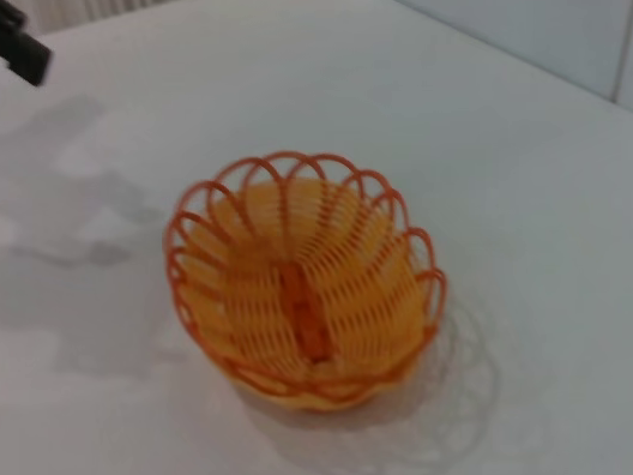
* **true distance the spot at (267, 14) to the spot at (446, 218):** 37.9 centimetres
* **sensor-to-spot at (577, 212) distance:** 42.4 centimetres
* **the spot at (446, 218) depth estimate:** 43.1 centimetres
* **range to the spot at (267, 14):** 72.3 centimetres
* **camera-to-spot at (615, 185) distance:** 44.3 centimetres
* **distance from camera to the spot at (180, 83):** 61.5 centimetres
